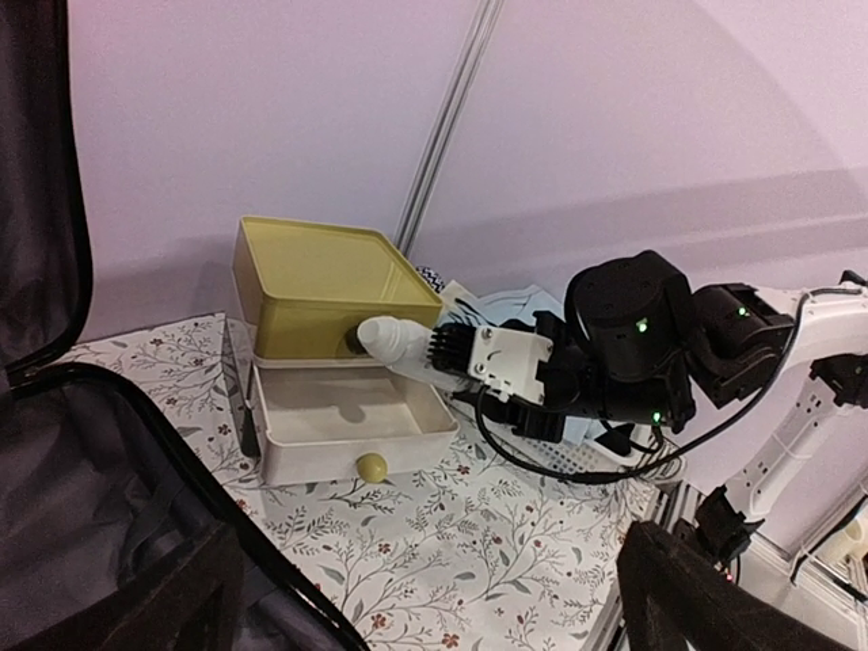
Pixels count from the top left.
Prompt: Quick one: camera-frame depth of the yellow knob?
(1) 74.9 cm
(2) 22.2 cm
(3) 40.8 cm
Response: (3)

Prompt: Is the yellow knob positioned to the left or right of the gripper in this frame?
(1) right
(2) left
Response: (2)

